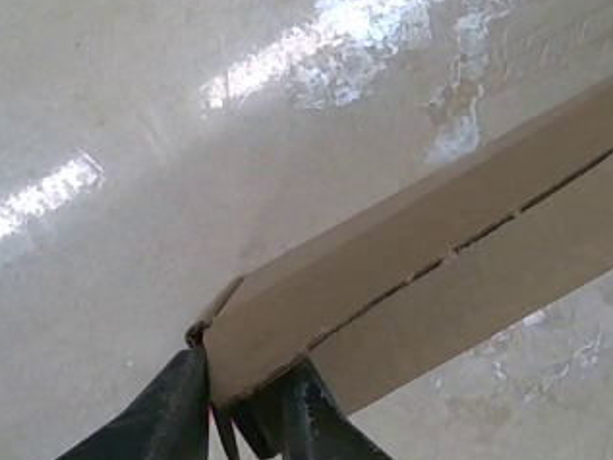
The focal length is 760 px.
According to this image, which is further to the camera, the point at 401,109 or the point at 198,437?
the point at 401,109

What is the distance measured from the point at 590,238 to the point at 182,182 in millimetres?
164

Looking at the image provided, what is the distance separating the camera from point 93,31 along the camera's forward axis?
0.272 meters

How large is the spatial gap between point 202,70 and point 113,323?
9.9cm

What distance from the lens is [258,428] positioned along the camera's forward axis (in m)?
0.147

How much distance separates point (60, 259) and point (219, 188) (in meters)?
0.064

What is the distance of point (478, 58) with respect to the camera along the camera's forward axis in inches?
11.00

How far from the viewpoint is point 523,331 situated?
28.6cm

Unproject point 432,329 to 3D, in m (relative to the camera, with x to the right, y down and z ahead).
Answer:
(0.024, 0.019, 0.147)

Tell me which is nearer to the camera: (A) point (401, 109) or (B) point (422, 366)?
(B) point (422, 366)

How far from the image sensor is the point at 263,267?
0.276 meters

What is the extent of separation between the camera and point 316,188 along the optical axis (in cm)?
27.9

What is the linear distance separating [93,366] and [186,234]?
0.198 feet

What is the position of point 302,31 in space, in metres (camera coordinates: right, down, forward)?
(-0.002, -0.072, 0.276)

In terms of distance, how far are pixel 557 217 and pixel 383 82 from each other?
0.469 ft

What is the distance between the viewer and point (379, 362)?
14.7cm

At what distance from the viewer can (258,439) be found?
14.9 cm

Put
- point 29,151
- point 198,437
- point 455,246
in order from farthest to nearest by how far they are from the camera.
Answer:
point 29,151 → point 455,246 → point 198,437

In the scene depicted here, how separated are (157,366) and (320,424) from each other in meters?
0.187

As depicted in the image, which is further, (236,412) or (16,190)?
(16,190)

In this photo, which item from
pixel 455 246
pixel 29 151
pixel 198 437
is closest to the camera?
pixel 198 437

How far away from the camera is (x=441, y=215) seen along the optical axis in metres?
0.152

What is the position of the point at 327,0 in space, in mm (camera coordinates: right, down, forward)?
(8, -83, 275)
